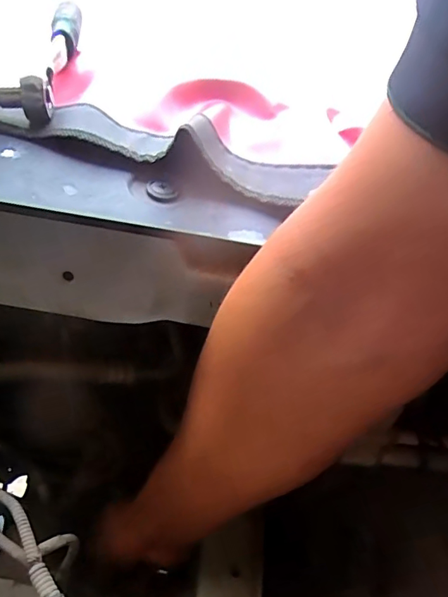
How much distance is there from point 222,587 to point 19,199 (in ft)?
1.312

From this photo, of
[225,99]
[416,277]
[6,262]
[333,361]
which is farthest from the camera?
[225,99]

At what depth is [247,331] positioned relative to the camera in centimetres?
22.8

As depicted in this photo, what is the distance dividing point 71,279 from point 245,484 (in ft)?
0.533

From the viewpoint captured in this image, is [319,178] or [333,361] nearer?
[333,361]

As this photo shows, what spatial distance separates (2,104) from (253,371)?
8.48 inches

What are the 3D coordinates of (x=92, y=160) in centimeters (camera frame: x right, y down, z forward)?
(-7.7, -7.4, 28.4)

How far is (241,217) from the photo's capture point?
277mm

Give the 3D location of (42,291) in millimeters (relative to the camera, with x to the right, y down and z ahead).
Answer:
(-116, -4, 292)

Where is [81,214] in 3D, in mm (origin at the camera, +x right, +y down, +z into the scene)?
(-76, -41, 253)

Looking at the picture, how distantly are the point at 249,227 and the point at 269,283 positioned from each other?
0.062 meters

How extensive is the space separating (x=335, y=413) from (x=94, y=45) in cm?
36.1

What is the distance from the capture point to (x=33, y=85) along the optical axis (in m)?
0.287

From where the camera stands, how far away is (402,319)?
195 mm

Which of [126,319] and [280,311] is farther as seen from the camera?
[126,319]

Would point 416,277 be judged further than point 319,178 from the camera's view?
No

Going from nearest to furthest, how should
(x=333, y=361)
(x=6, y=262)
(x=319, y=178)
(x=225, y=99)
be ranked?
(x=333, y=361) → (x=6, y=262) → (x=319, y=178) → (x=225, y=99)

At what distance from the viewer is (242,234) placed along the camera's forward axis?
0.883 ft

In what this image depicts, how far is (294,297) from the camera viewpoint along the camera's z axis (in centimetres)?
21.3

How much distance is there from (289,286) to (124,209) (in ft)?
0.337

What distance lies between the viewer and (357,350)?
20.7 centimetres

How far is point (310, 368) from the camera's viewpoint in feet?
0.711

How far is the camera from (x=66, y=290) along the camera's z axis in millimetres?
294
